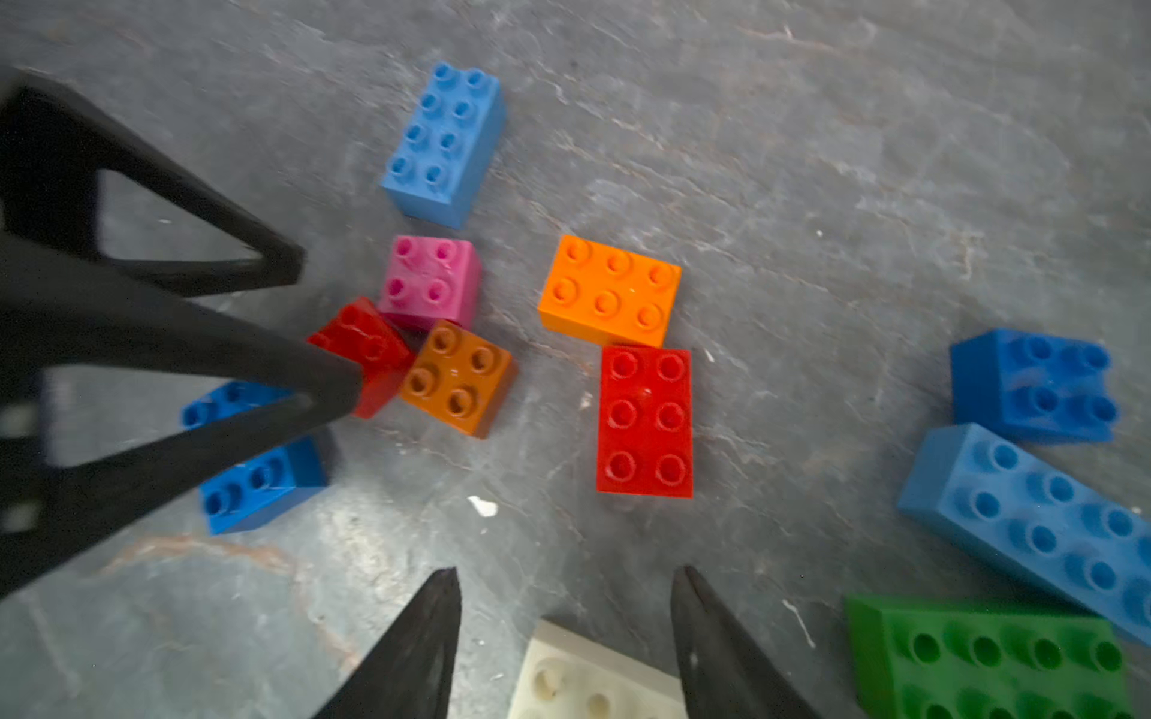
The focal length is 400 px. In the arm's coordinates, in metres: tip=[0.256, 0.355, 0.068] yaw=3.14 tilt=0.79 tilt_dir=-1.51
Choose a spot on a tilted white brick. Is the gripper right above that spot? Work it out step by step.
Tilted white brick: at (591, 671)
Spot straight below the gripper: (576, 558)
Gap right in the image ≈ 0.005 m
Gap up in the image ≈ -0.027 m
Image right, in the arm's axes = (cos(yaw), sin(yaw)) = (cos(3.14), sin(3.14)) = (-1.000, 0.002)
Image up, in the arm's axes = (-sin(yaw), cos(yaw)) = (-0.002, -1.000)
Move = gap right × image right + gap up × image up = 0.005 × (-1.000, 0.002) + (-0.027) × (-0.002, -1.000) = (-0.005, 0.027) m
New position = tip + move = (0.256, 0.355) + (-0.005, 0.027) = (0.251, 0.382) m
Distance to move = √((-0.005)² + 0.027²) = 0.027 m
Lined up (within 0.02 m)? 0.027 ≥ 0.02, so no
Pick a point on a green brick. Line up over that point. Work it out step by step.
Green brick: at (990, 661)
Spot straight below the gripper: (576, 558)
Gap right in the image ≈ 0.118 m
Gap up in the image ≈ -0.021 m
Image right, in the arm's axes = (cos(yaw), sin(yaw)) = (cos(3.14), sin(3.14)) = (-1.000, 0.002)
Image up, in the arm's axes = (-sin(yaw), cos(yaw)) = (-0.002, -1.000)
Move = gap right × image right + gap up × image up = 0.118 × (-1.000, 0.002) + (-0.021) × (-0.002, -1.000) = (-0.118, 0.021) m
New position = tip + move = (0.256, 0.355) + (-0.118, 0.021) = (0.138, 0.376) m
Distance to move = √((-0.118)² + 0.021²) = 0.120 m
Lined up before the move (within 0.02 m)? 0.120 ≥ 0.02, so no
